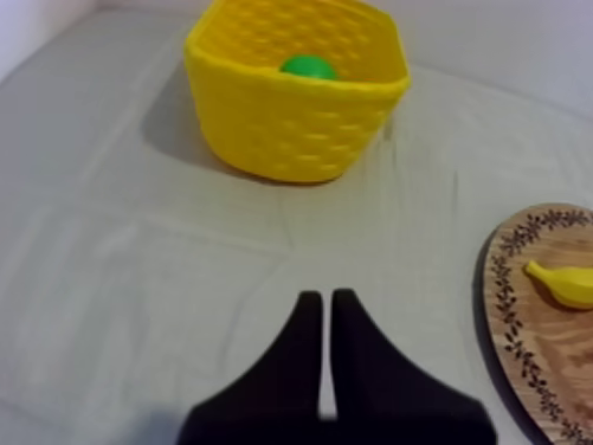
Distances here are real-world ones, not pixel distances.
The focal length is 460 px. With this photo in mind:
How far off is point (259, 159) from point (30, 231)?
0.704ft

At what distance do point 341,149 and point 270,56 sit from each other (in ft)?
0.68

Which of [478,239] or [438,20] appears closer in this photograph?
[478,239]

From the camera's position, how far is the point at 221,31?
1.476 feet

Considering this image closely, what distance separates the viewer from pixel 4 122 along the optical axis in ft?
1.47

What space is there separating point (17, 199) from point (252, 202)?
0.23 metres

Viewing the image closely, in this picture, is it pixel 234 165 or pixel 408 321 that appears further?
pixel 234 165

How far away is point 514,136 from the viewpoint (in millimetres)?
578

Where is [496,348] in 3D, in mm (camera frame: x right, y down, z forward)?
(152, 97, 316)

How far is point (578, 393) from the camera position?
0.986 ft

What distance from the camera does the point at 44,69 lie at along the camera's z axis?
538 mm

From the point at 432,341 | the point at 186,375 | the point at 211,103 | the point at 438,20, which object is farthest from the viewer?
the point at 438,20

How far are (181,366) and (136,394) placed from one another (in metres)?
0.04

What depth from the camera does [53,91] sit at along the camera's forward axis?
0.50 metres

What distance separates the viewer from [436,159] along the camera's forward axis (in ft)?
1.66

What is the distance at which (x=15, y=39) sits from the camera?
510 millimetres

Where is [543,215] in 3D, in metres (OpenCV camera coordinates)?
(0.265, -0.007, 0.440)

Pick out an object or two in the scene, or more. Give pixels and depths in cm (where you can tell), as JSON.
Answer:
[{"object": "pear", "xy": [309, 68]}, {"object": "basket", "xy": [289, 117], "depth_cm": 35.6}, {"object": "banana", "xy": [586, 278], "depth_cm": 35.0}, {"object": "board", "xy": [508, 309], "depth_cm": 34.8}]
